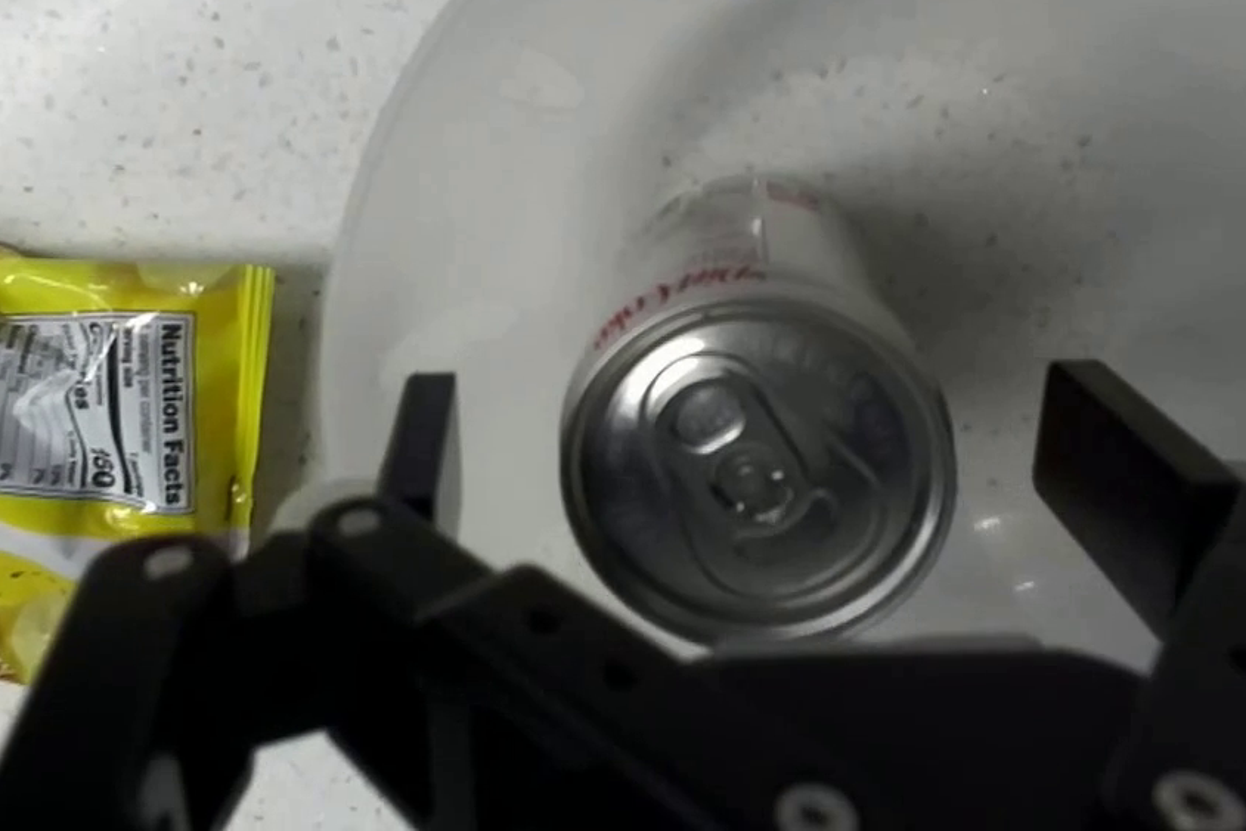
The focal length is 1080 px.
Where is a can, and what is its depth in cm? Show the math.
Position in the image: (756, 419)
Opposite edges: (569, 520), (908, 339)
Size in pixels = sqrt((908 - 569)**2 + (520 - 339)**2) = 384 px
Real size ~ 5.6 cm
Distance = focal length * real size / size in pixels = 1080 * 5.6 / 384 = 15.8 cm
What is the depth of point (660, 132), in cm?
24.3
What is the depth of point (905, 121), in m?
0.238
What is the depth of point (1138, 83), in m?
0.229
